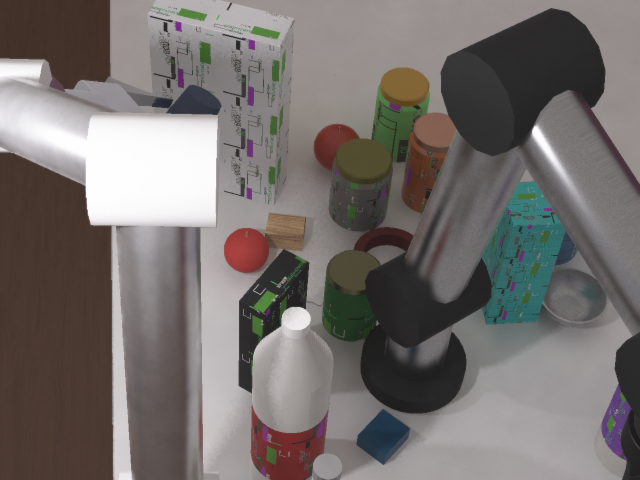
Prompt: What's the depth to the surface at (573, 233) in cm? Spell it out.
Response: One hundred eleven centimetres

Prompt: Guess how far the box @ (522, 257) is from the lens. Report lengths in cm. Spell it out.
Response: One hundred fifty-six centimetres

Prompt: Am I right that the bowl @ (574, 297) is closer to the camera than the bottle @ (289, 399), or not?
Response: Nope

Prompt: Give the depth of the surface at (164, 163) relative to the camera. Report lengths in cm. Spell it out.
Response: One hundred two centimetres

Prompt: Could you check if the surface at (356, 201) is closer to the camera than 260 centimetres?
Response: Yep

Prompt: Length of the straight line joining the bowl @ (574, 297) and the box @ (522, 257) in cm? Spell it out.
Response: Eighteen centimetres

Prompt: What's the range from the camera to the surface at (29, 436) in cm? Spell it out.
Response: Two hundred forty-six centimetres

